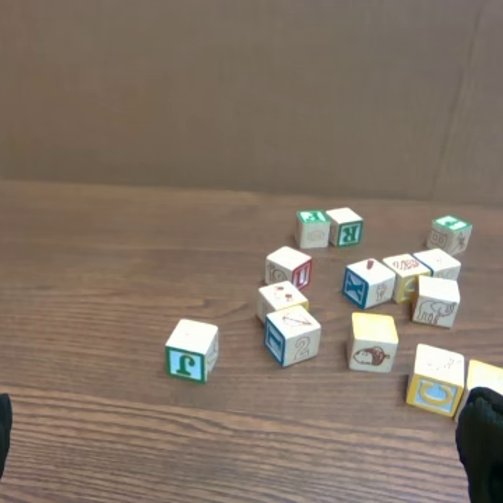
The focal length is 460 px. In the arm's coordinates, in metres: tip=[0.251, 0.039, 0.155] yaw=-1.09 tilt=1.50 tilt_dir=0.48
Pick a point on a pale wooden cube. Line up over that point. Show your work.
Pale wooden cube: at (192, 344)
Where the gripper would land: below the image
Offset right in the image ≈ -0.016 m
Offset up in the image ≈ 0.175 m
Image right, in the arm's axes = (cos(yaw), sin(yaw)) = (cos(-1.09), sin(-1.09)) = (0.462, -0.887)
Image up, in the arm's axes = (-sin(yaw), cos(yaw)) = (0.887, 0.462)
Move = offset right × image right + offset up × image up = -0.016 × (0.462, -0.887) + 0.175 × (0.887, 0.462) = (0.148, 0.095) m
Target = tip + move = (0.251, 0.039) + (0.148, 0.095) = (0.399, 0.134) m
Length of the move = √(0.148² + 0.095²) = 0.176 m
Lined up before moving (within 0.02 m)? 0.176 ≥ 0.02, so no
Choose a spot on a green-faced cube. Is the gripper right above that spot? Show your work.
Green-faced cube: at (453, 229)
Where the gripper would land: below the image
Offset right in the image ≈ 0.240 m
Offset up in the image ≈ 0.342 m
Image right, in the arm's axes = (cos(yaw), sin(yaw)) = (cos(-1.09), sin(-1.09)) = (0.462, -0.887)
Image up, in the arm's axes = (-sin(yaw), cos(yaw)) = (0.887, 0.462)
Move = offset right × image right + offset up × image up = 0.240 × (0.462, -0.887) + 0.342 × (0.887, 0.462) = (0.414, -0.055) m
Target = tip + move = (0.251, 0.039) + (0.414, -0.055) = (0.665, -0.016) m
Length of the move = √(0.414² + (-0.055)²) = 0.418 m
Lined up (within 0.02 m)? 0.418 ≥ 0.02, so no
